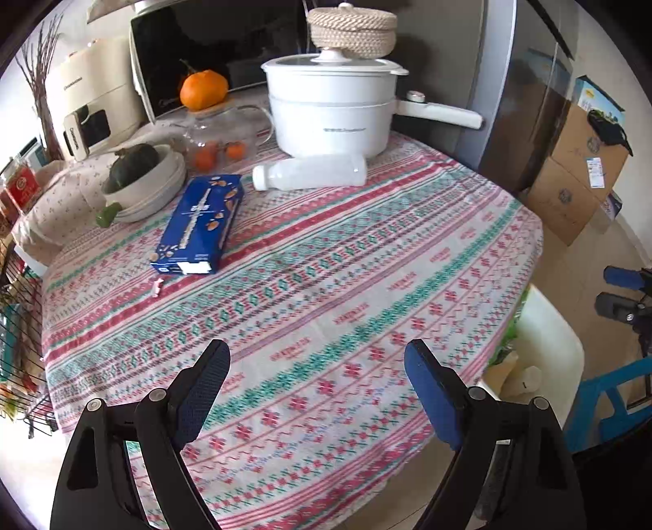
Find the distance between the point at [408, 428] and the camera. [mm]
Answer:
185 millimeters.
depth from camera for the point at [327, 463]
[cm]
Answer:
16.9 centimeters.
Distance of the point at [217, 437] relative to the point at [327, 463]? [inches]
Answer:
3.9 inches.
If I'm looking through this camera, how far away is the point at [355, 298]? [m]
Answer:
0.268 meters.
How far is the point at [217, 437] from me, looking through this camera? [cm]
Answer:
18.0 centimeters.
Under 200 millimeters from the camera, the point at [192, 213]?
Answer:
No.
